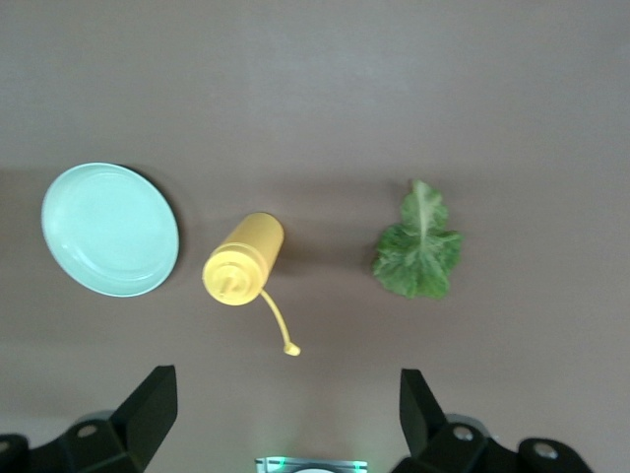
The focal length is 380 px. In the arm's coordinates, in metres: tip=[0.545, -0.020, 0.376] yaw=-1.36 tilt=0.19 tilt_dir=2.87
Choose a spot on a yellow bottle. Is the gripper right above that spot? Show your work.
Yellow bottle: at (243, 260)
Where the gripper would land: (330, 205)
Gap right in the image: about -0.081 m
Gap up in the image: about -0.025 m
Image right, in the arm's axes = (cos(yaw), sin(yaw)) = (cos(-1.36), sin(-1.36)) = (0.209, -0.978)
Image up, in the arm's axes = (-sin(yaw), cos(yaw)) = (0.978, 0.209)
Move = gap right * image right + gap up * image up = -0.081 * (0.209, -0.978) + (-0.025) * (0.978, 0.209) = (-0.041, 0.074) m
Target = tip + move = (0.545, -0.020) + (-0.041, 0.074) = (0.504, 0.054) m
Length of the move = sqrt((-0.041)^2 + 0.074^2) = 0.085 m
Lined up (within 0.02 m)? 0.085 >= 0.02, so no
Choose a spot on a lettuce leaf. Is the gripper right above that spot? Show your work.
Lettuce leaf: at (418, 245)
Where the gripper would land: (330, 205)
Gap right in the image: about 0.121 m
Gap up in the image: about -0.051 m
Image right, in the arm's axes = (cos(yaw), sin(yaw)) = (cos(-1.36), sin(-1.36)) = (0.209, -0.978)
Image up, in the arm's axes = (-sin(yaw), cos(yaw)) = (0.978, 0.209)
Move = gap right * image right + gap up * image up = 0.121 * (0.209, -0.978) + (-0.051) * (0.978, 0.209) = (-0.025, -0.129) m
Target = tip + move = (0.545, -0.020) + (-0.025, -0.129) = (0.520, -0.149) m
Length of the move = sqrt((-0.025)^2 + (-0.129)^2) = 0.131 m
Lined up (within 0.02 m)? 0.131 >= 0.02, so no
